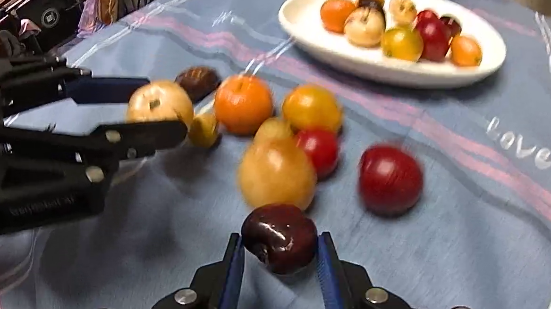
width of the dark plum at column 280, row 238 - 1.3 in
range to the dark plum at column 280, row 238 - 4.3 in
